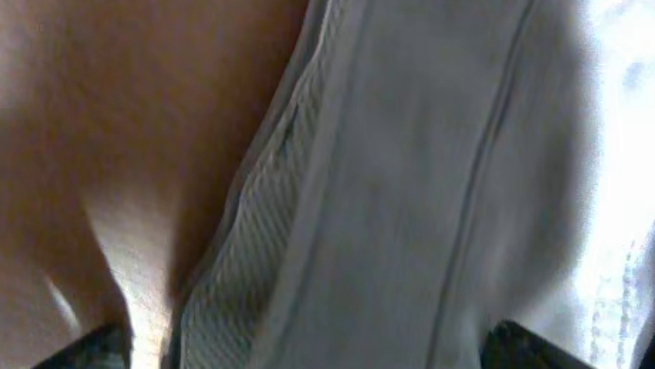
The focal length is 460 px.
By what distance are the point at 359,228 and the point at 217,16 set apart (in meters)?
0.056

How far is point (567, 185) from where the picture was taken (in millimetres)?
134

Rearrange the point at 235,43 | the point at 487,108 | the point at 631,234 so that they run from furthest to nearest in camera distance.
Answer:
the point at 631,234
the point at 487,108
the point at 235,43

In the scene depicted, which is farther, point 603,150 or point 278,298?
point 603,150

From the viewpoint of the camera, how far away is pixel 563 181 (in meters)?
0.133

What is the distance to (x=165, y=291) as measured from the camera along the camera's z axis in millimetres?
97

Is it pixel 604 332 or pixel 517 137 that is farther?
pixel 604 332

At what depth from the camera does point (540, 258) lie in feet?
0.445

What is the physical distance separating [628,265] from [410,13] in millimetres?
114

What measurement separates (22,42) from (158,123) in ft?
0.083

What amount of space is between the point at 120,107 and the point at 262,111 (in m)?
0.027

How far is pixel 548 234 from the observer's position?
135 mm

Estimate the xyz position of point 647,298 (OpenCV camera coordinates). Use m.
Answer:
(0.109, 0.039, 0.161)

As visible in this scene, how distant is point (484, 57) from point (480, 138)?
0.065 ft

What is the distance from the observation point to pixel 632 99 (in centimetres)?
13.9

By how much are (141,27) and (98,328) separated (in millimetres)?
56

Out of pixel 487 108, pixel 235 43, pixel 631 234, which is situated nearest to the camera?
pixel 235 43

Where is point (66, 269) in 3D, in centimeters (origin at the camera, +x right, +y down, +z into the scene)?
(-5.0, 1.6, 8.6)

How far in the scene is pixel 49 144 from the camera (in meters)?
0.079

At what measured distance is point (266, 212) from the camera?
0.328ft

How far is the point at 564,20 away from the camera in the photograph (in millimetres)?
119

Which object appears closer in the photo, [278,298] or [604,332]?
[278,298]

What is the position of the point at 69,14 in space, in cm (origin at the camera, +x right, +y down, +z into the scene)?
(-4.3, -2.8, 7.4)
